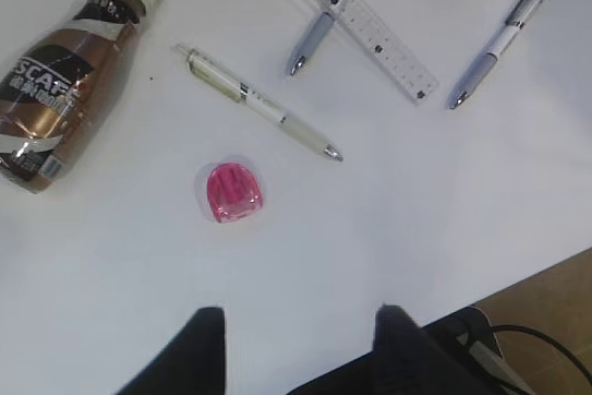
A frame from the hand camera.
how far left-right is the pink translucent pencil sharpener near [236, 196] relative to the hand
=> Left 1.7in
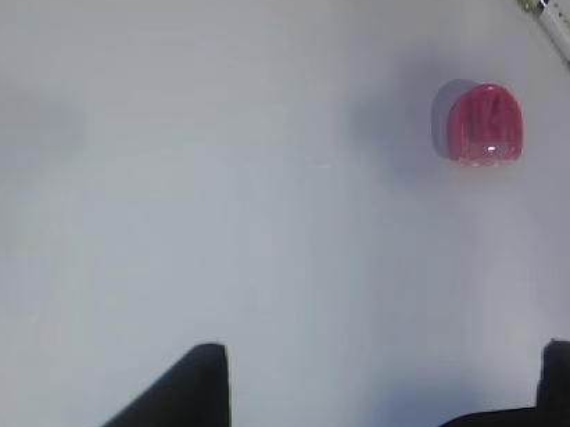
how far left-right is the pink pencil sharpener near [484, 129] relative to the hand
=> Right 2.1in
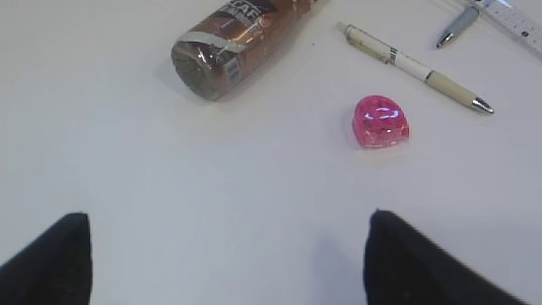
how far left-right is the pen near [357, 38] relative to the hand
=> Right 4.7in
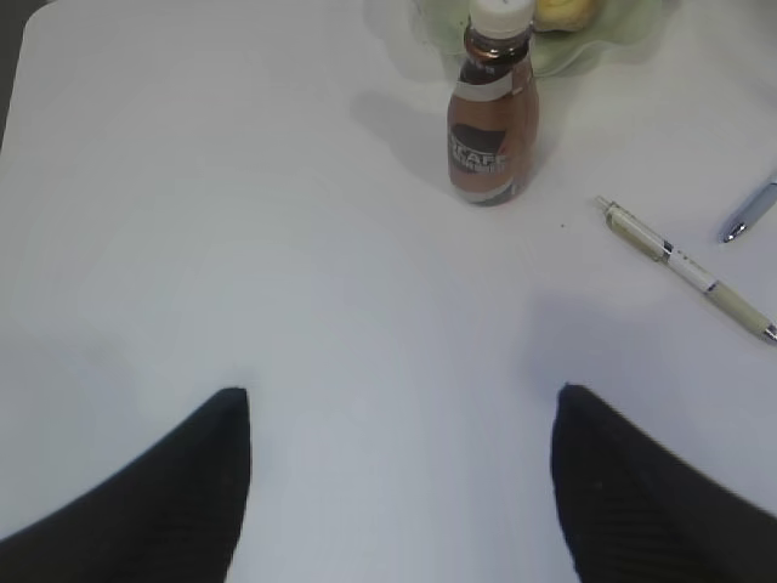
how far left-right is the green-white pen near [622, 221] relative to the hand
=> Right 6.1in
